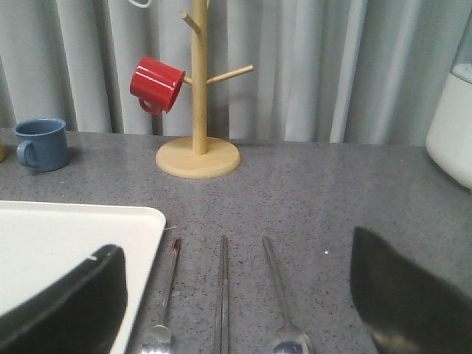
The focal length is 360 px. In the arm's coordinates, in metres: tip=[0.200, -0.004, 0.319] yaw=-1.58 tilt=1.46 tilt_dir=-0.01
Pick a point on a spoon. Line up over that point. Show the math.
Spoon: at (290, 338)
Going straight down, the gripper lands: below the picture
Gap right in the picture ~ 0.044 m
Gap up in the picture ~ 0.138 m
Picture right, in the arm's axes = (cos(yaw), sin(yaw)) = (cos(-1.58), sin(-1.58)) = (-0.009, -1.000)
Picture up, in the arm's axes = (-sin(yaw), cos(yaw)) = (1.000, -0.009)
Move = gap right * picture right + gap up * picture up = 0.044 * (-0.009, -1.000) + 0.138 * (1.000, -0.009) = (0.138, -0.045) m
Target = tip + move = (0.200, -0.004) + (0.138, -0.045) = (0.338, -0.049) m
Distance to move = sqrt(0.138**2 + (-0.045)**2) = 0.145 m
Lined up to begin with (within 0.02 m)? 0.145 >= 0.02, so no
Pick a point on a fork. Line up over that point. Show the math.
Fork: at (168, 283)
Going straight down, the gripper lands: below the picture
Gap right in the picture ~ -0.077 m
Gap up in the picture ~ 0.199 m
Picture right, in the arm's axes = (cos(yaw), sin(yaw)) = (cos(-1.58), sin(-1.58)) = (-0.009, -1.000)
Picture up, in the arm's axes = (-sin(yaw), cos(yaw)) = (1.000, -0.009)
Move = gap right * picture right + gap up * picture up = -0.077 * (-0.009, -1.000) + 0.199 * (1.000, -0.009) = (0.200, 0.075) m
Target = tip + move = (0.200, -0.004) + (0.200, 0.075) = (0.400, 0.071) m
Distance to move = sqrt(0.200**2 + 0.075**2) = 0.214 m
Lined up to begin with (within 0.02 m)? 0.214 >= 0.02, so no
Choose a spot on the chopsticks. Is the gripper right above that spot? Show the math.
Chopsticks: at (222, 291)
Going straight down, the gripper lands: below the picture
Gap right in the picture ~ -0.020 m
Gap up in the picture ~ 0.191 m
Picture right, in the arm's axes = (cos(yaw), sin(yaw)) = (cos(-1.58), sin(-1.58)) = (-0.009, -1.000)
Picture up, in the arm's axes = (-sin(yaw), cos(yaw)) = (1.000, -0.009)
Move = gap right * picture right + gap up * picture up = -0.020 * (-0.009, -1.000) + 0.191 * (1.000, -0.009) = (0.191, 0.018) m
Target = tip + move = (0.200, -0.004) + (0.191, 0.018) = (0.391, 0.014) m
Distance to move = sqrt(0.191**2 + 0.018**2) = 0.192 m
Lined up (within 0.02 m)? 0.192 >= 0.02, so no
